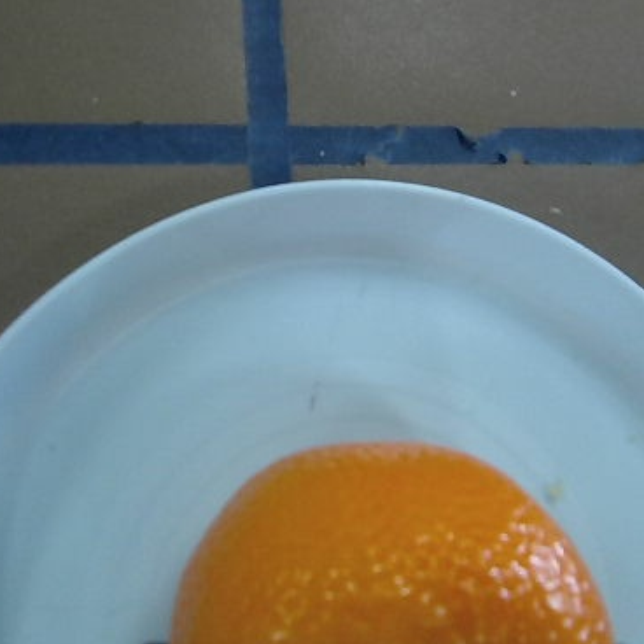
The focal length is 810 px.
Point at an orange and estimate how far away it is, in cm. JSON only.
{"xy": [368, 548], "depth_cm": 13.9}
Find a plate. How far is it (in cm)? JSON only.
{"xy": [279, 321], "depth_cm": 18.0}
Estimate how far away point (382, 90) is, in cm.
20.2
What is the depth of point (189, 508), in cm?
17.1
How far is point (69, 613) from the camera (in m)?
0.162
